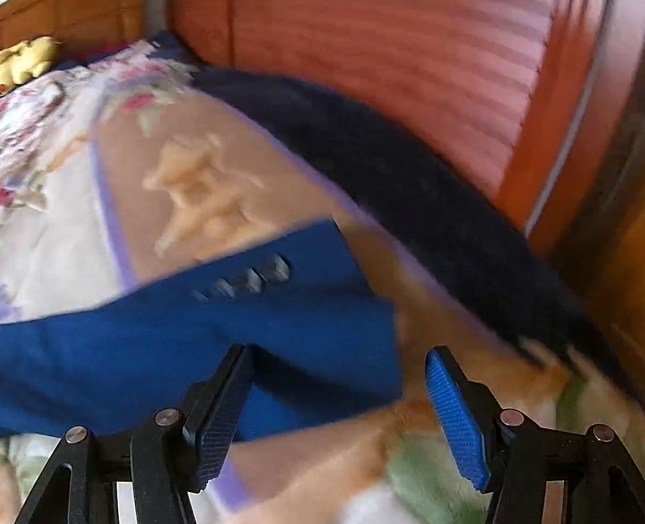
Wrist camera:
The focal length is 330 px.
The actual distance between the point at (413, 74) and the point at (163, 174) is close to 223 mm.
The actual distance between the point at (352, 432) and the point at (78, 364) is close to 135 mm.
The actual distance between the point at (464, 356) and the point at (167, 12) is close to 1390 mm.
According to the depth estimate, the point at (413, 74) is 257 mm from the camera.
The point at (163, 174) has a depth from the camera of 198 mm.
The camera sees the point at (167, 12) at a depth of 883 mm.
